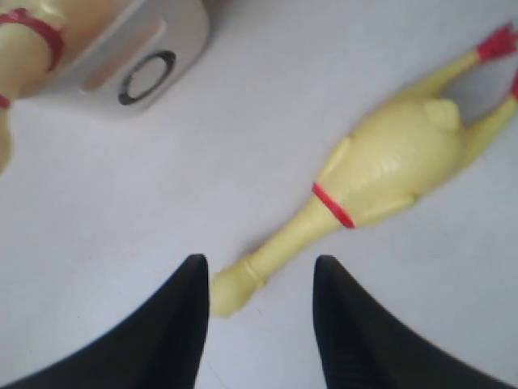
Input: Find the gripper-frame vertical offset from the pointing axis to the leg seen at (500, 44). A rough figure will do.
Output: up 56 mm
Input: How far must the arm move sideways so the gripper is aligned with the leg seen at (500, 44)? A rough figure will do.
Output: right 207 mm
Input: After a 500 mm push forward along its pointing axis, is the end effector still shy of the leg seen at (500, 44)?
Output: no
